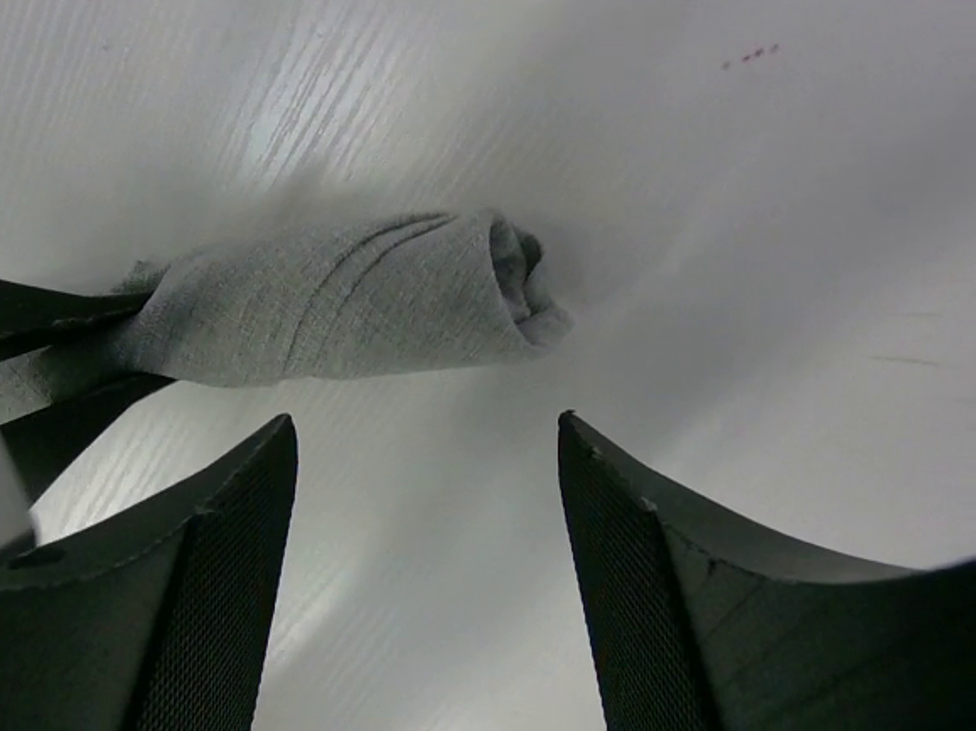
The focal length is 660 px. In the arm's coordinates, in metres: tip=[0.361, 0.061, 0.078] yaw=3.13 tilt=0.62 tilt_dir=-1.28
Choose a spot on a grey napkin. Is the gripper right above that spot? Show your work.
Grey napkin: pixel (415, 292)
Where the gripper would land: (454, 367)
Gap right in the picture ≈ -0.009 m
Gap up in the picture ≈ 0.022 m
Picture right, in the arm's axes = (cos(yaw), sin(yaw)) = (cos(3.13), sin(3.13)) = (-1.000, 0.012)
Picture up, in the arm's axes = (-sin(yaw), cos(yaw)) = (-0.012, -1.000)
Move = gap right × picture right + gap up × picture up = -0.009 × (-1.000, 0.012) + 0.022 × (-0.012, -1.000) = (0.009, -0.022) m
New position = tip + move = (0.361, 0.061) + (0.009, -0.022) = (0.370, 0.039) m
Length of the move = √(0.009² + (-0.022)²) = 0.024 m
Lined up (within 0.02 m)? 0.024 ≥ 0.02, so no
